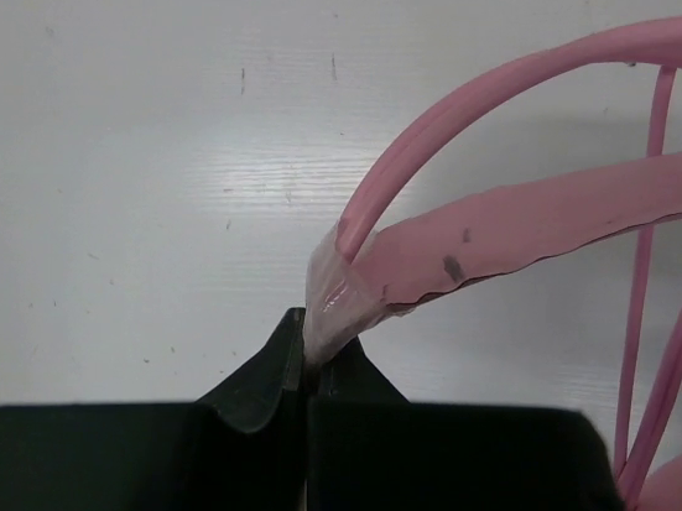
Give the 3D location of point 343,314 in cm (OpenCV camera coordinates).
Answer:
(0.0, 1.2, 10.1)

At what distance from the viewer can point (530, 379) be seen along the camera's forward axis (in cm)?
33.6

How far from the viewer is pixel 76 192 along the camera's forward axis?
375mm

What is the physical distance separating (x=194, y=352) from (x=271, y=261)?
0.098m

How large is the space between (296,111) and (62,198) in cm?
19.9

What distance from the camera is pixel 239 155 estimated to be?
349 mm

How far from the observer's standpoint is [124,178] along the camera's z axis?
0.367 meters

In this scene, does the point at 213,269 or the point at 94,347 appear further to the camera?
the point at 94,347

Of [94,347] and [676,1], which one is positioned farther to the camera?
[94,347]

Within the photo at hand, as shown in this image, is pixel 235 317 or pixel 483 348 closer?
pixel 483 348

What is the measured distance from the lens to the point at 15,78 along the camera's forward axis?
0.370 m

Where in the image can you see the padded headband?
[539,220]

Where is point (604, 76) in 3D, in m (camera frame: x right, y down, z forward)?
(0.163, -0.111, 0.302)

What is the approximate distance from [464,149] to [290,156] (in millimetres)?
119

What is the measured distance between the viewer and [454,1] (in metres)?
0.310

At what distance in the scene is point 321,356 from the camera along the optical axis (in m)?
0.105

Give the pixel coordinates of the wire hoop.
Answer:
(464, 103)

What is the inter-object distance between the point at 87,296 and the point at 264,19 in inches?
9.92

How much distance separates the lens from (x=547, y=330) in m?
0.330
